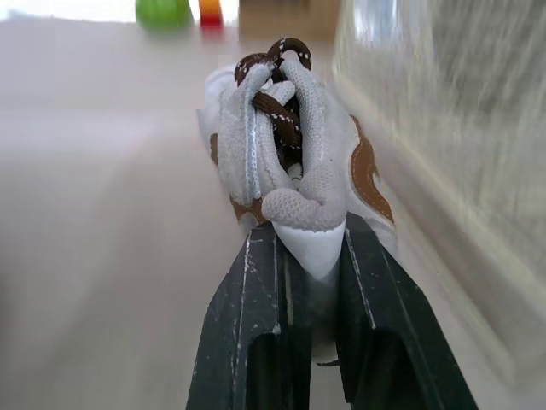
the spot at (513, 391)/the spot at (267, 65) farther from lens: the spot at (513, 391)
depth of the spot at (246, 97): 0.09 m
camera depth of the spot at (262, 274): 0.06 m
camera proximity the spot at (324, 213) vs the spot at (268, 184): the spot at (324, 213)
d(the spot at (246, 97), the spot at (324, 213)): 0.04 m
